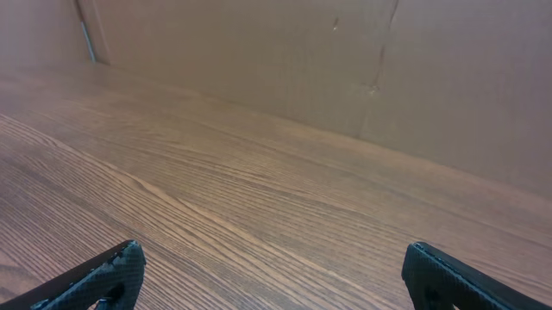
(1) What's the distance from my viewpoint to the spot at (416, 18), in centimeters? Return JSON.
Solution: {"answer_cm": 48.4}
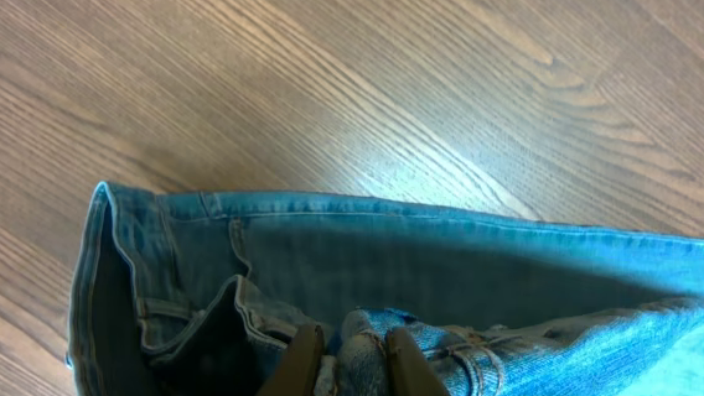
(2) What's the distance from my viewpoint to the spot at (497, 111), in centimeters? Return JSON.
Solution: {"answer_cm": 36.6}
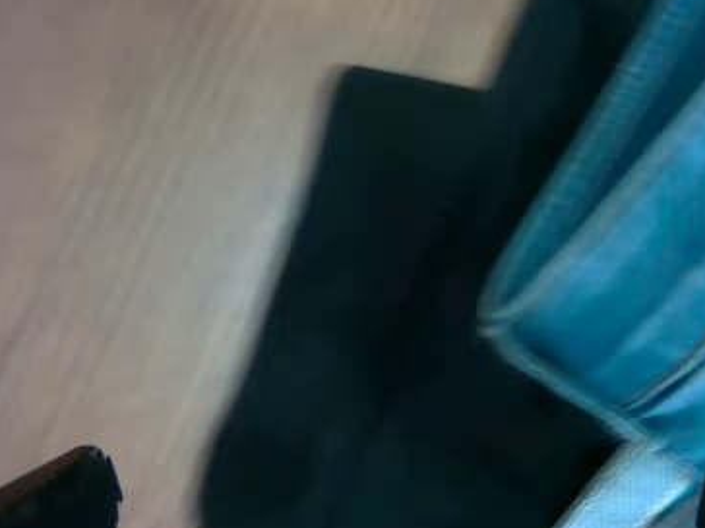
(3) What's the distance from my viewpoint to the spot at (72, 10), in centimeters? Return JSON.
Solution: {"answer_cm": 26.4}
